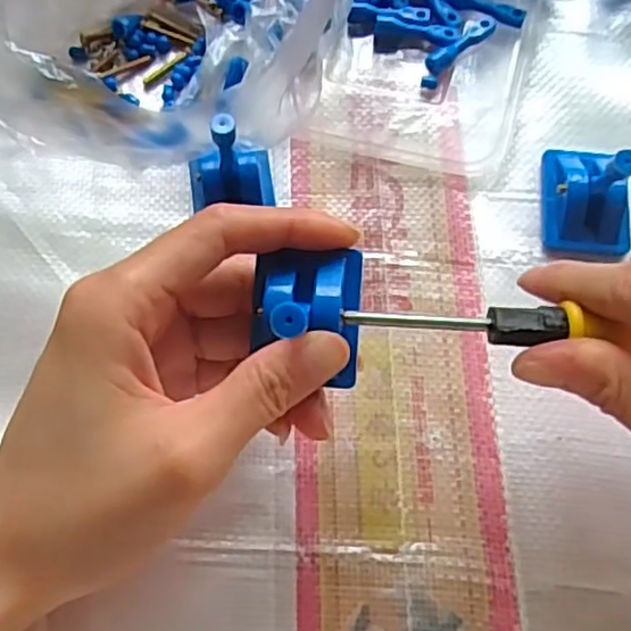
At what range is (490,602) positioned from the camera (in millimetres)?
261

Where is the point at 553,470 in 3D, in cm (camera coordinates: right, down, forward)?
(8.6, 5.6, 27.9)

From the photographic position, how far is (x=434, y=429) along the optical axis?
0.281 metres

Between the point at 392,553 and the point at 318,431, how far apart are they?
2.36 inches

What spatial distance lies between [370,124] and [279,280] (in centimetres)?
12.4

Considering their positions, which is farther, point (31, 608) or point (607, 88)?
point (607, 88)

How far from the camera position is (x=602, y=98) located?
33.1 cm

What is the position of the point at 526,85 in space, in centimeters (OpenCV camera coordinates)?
(9.5, -10.3, 33.3)

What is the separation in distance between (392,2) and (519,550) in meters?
0.238

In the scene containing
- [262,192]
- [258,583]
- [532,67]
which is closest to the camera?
[258,583]

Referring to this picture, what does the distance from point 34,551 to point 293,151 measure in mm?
193

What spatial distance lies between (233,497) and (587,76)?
0.782 feet

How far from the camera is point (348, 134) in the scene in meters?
0.323

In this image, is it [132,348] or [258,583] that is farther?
[258,583]

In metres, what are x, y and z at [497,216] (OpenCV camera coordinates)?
(0.076, -0.041, 0.313)

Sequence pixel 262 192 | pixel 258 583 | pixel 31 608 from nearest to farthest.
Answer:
pixel 31 608 → pixel 258 583 → pixel 262 192

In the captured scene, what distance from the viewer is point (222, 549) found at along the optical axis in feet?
0.859

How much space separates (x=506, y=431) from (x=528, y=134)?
0.430 feet

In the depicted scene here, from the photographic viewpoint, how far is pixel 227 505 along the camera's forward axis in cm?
27.0

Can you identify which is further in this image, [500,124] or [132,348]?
[500,124]

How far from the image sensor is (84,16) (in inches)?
12.84

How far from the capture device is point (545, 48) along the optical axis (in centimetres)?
34.0

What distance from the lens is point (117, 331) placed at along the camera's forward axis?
20.4cm
